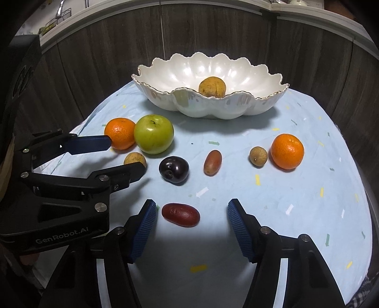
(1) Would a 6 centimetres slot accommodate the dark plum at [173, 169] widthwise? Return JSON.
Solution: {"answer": true}
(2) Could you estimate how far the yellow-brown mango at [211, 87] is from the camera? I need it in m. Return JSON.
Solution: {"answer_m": 0.218}
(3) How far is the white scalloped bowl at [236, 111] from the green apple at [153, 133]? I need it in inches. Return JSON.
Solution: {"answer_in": 3.9}
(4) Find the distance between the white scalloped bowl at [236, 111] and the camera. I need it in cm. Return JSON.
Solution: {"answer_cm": 16.2}
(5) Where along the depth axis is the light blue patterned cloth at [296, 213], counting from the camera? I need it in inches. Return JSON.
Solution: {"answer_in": 4.6}
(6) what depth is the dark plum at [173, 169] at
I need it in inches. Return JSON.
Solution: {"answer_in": 5.4}
